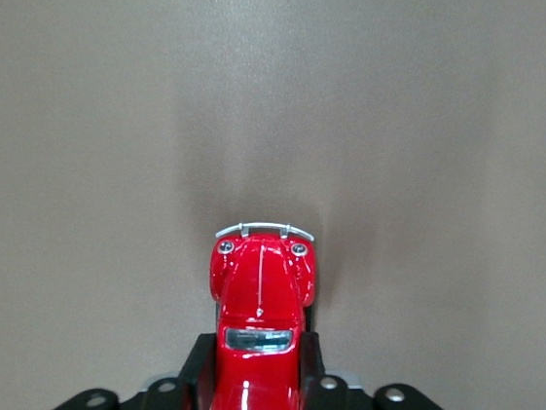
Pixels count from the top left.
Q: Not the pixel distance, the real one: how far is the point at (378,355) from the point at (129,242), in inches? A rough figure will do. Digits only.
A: 5
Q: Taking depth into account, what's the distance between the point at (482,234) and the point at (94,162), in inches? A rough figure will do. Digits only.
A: 7
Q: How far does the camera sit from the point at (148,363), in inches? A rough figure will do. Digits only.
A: 7
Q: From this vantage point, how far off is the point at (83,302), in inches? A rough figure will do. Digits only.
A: 7
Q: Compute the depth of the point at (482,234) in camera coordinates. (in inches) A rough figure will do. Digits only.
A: 7
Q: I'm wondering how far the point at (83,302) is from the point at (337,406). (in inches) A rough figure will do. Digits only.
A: 5
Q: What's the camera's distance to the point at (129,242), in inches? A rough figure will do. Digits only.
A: 7
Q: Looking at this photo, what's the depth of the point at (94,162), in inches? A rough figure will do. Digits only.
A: 7
